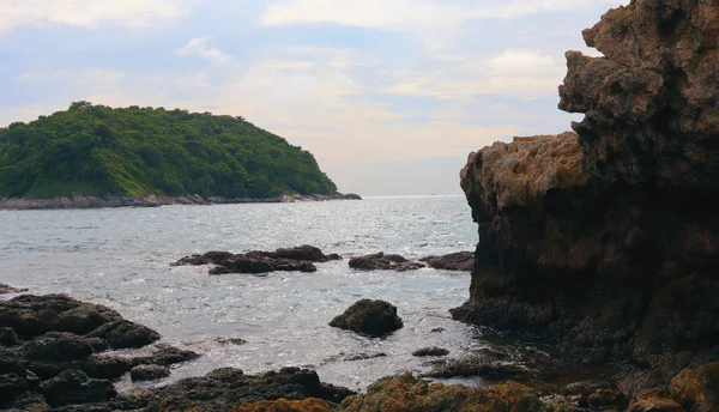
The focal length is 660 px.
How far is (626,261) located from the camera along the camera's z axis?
17.1 meters

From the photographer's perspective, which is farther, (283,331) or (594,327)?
(283,331)

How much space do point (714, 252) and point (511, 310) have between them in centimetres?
778

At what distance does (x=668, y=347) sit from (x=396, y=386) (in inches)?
331

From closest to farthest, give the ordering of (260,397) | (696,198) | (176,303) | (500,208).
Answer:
(260,397) < (696,198) < (500,208) < (176,303)

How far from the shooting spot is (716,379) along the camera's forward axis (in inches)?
447

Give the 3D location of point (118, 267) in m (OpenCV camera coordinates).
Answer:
(-14.93, 3.82, 41.03)

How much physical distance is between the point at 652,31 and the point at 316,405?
11043mm

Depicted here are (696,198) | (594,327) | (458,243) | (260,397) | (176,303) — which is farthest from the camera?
(458,243)

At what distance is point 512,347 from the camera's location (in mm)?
18828

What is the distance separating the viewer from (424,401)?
371 inches

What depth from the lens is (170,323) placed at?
23938 mm

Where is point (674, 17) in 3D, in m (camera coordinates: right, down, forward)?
(6.66, -3.99, 14.05)

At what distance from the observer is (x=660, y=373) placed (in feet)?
46.2

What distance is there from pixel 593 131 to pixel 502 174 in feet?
16.8

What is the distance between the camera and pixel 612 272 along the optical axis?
17.7m

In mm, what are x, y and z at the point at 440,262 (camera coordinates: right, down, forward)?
(5084, 3578, 41719)

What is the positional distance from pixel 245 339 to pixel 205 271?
63.2 ft

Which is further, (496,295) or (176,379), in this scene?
(496,295)

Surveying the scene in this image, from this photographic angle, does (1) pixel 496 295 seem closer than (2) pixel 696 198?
No

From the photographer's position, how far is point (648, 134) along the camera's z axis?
1443 centimetres

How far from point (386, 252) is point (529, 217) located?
1349 inches

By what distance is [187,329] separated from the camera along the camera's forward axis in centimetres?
2286
